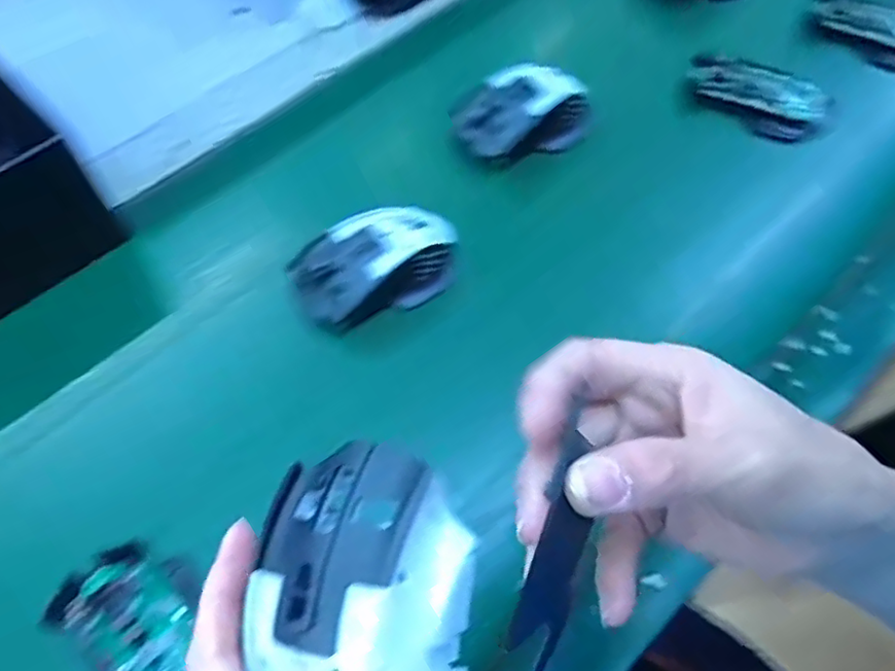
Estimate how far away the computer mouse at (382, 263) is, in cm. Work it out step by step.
Edge pixels: (293, 294), (457, 236)
Real span ≈ 11.4 cm
Span in the image = √((457 - 293)² + (294 - 236)²) = 174 px
Focal length ≈ 620 px
Distance = focal length × real span / span in the image = 620 × 11.4 / 174 = 40.6 cm
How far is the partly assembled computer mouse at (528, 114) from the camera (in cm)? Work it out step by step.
Edge pixels: (449, 114), (590, 114)
Real span ≈ 10.6 cm
Span in the image = 590 - 449 = 141 px
Distance = focal length × real span / span in the image = 620 × 10.6 / 141 = 46.6 cm
